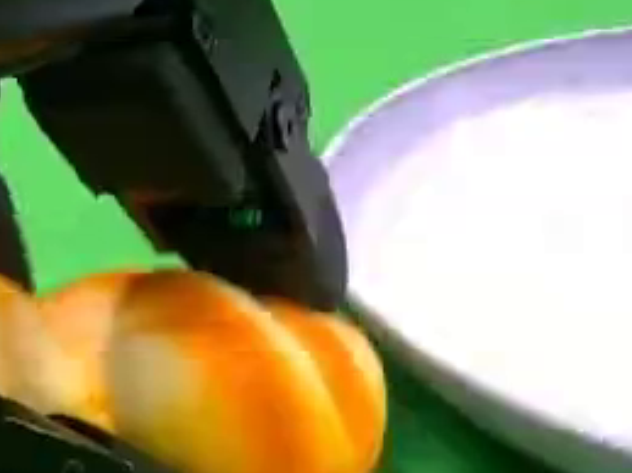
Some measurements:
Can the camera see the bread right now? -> Yes
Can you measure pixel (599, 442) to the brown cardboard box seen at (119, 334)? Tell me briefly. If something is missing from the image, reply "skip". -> skip
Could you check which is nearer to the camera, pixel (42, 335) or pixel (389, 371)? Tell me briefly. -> I'd say pixel (42, 335).
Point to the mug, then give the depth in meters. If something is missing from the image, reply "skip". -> skip
